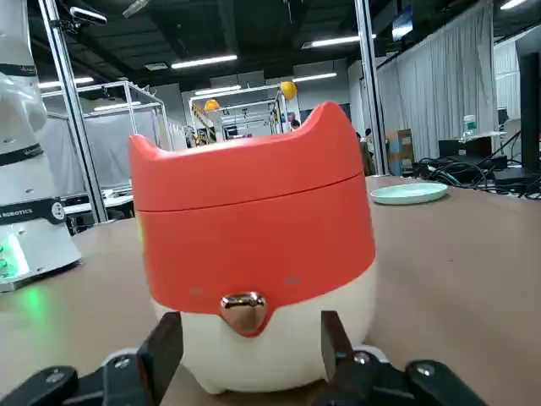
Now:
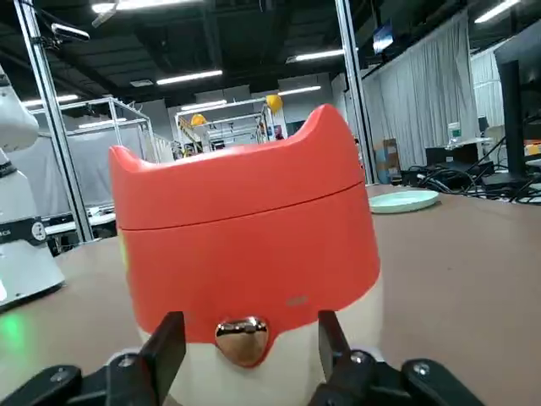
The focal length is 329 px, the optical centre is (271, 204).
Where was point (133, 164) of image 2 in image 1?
[152, 152]
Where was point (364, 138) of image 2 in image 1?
[377, 128]
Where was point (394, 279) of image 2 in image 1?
[395, 268]
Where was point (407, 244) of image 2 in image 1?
[411, 236]
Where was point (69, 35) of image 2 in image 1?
[87, 19]
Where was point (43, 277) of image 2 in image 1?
[62, 254]
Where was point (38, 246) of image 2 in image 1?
[57, 225]
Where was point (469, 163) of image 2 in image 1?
[481, 157]
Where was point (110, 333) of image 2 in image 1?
[124, 308]
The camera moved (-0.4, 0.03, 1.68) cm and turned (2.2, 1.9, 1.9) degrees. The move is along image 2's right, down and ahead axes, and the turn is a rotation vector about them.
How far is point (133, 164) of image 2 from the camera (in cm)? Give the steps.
Same point in image 1: (152, 152)
Lens distortion: small
With the camera's turn undone = (152, 152) rotated by (-2.2, -1.9, -1.9) degrees = (139, 168)
Parallax in x = 139 − 133 = 6 px, too small to triangulate
Depth by eye ≈ 18.6 cm
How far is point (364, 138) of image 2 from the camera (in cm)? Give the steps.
Same point in image 1: (377, 128)
Lens distortion: small
With the camera's turn undone = (377, 128) rotated by (-2.2, -1.9, -1.9) degrees = (362, 139)
Parallax in x = 362 − 364 = -2 px, too small to triangulate
Depth by eye ≈ 131.6 cm
